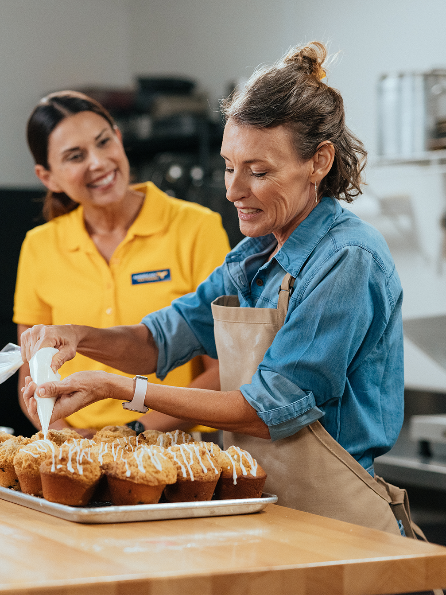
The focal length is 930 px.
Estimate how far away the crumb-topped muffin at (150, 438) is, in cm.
172.3
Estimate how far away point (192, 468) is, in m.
1.52
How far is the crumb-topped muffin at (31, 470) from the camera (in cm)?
155.5
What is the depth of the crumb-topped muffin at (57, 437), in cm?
171.9
